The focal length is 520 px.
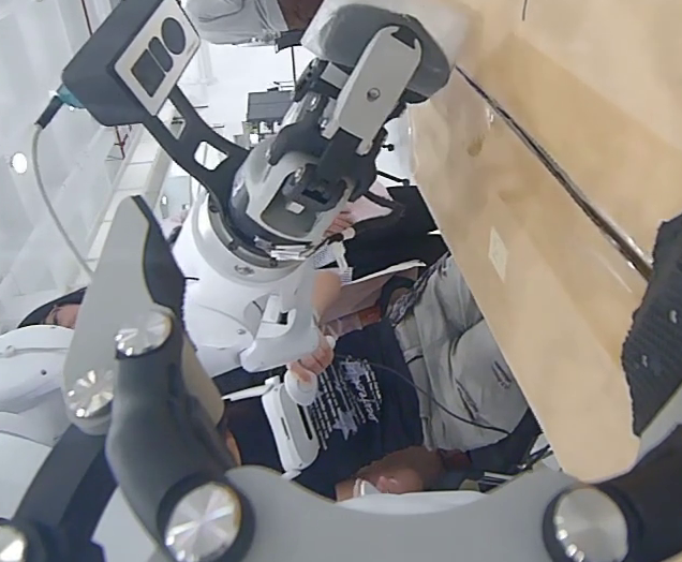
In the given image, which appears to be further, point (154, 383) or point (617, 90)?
point (617, 90)

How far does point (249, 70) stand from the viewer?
568.6 cm

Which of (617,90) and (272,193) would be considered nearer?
(617,90)

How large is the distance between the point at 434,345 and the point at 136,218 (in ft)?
3.259

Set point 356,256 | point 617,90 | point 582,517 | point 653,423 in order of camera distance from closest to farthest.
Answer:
point 582,517
point 653,423
point 617,90
point 356,256

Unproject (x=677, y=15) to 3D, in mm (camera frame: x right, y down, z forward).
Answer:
(66, -52, 86)

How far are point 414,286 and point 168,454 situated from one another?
115.4 cm

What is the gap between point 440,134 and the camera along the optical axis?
0.272m

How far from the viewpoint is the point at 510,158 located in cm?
18.4

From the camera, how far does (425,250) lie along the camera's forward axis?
1.426 m

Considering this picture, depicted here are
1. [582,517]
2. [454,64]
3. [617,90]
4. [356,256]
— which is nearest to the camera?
[582,517]

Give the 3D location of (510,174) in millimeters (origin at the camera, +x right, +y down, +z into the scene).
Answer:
(63, -40, 188)

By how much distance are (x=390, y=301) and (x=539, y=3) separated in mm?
1076

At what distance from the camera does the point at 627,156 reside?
114mm

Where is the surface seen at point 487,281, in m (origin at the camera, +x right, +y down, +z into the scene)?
(0.067, 0.001, 0.243)

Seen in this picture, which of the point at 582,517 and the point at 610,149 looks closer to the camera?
the point at 582,517

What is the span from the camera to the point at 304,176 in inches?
8.99

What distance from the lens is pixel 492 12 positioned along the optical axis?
0.169 m

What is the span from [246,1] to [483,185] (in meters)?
2.790

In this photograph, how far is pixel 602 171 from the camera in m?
0.126

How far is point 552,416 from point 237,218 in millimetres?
182

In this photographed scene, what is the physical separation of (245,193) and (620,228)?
0.617ft

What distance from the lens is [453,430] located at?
3.472 ft
